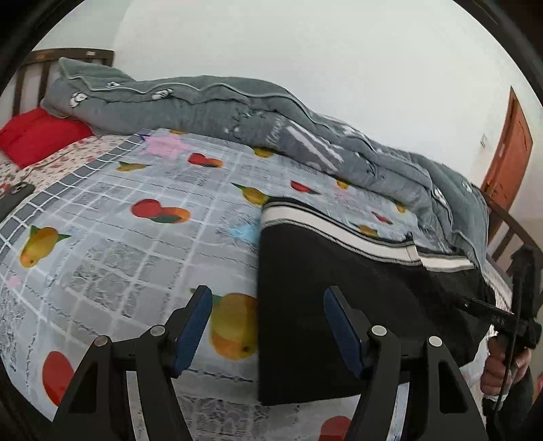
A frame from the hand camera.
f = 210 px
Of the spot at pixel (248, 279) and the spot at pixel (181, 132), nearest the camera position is the spot at pixel (248, 279).
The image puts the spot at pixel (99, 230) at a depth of 182 millimetres.
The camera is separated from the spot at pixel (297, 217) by 262 millimetres.
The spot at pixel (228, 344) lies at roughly 146 millimetres from the camera.
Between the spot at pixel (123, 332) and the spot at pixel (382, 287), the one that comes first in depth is the spot at pixel (123, 332).
